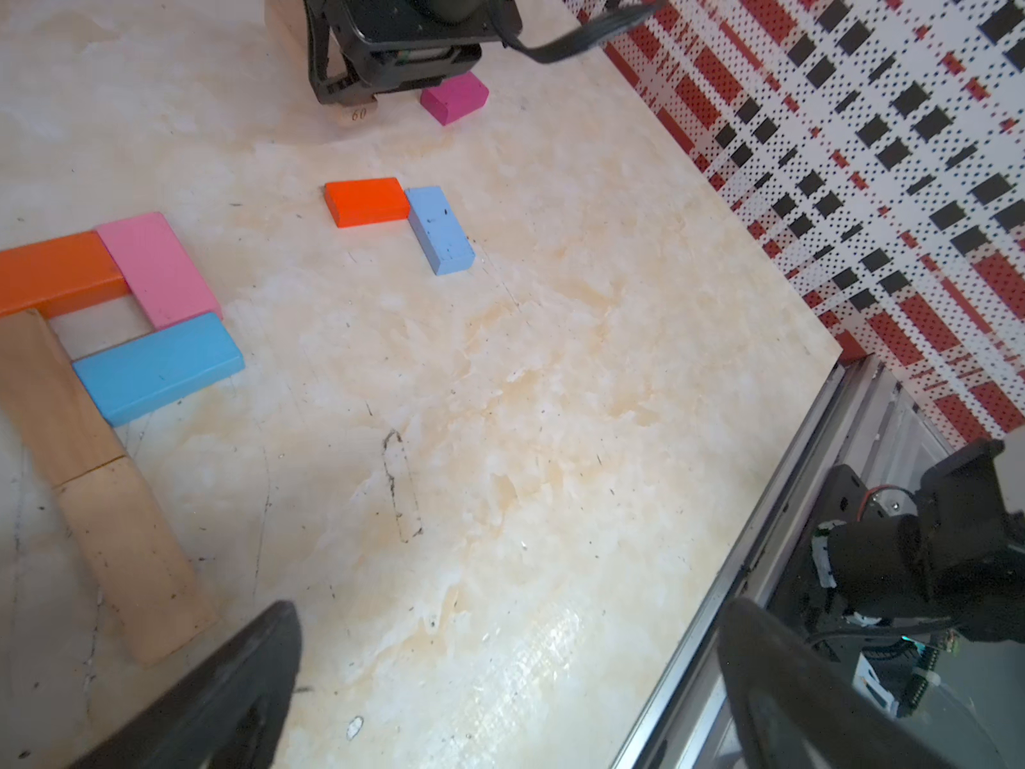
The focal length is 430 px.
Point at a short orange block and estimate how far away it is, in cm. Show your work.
Location: (368, 200)
Opposite edges: (328, 206), (406, 197)
Span in the image = sqrt((406 - 328)**2 + (206 - 197)**2) = 79 px
Actual span ~ 5.3 cm
Distance from the camera = focal length * actual span / span in the image = 430 * 5.3 / 79 = 28.8 cm
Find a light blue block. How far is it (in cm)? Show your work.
Location: (439, 231)
Opposite edges: (417, 188), (459, 271)
Span in the image = sqrt((459 - 417)**2 + (271 - 188)**2) = 93 px
Actual span ~ 6.4 cm
Distance from the camera = focal length * actual span / span in the image = 430 * 6.4 / 93 = 29.6 cm
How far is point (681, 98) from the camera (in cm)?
55.5
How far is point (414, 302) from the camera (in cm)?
28.6
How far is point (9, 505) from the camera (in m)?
0.171
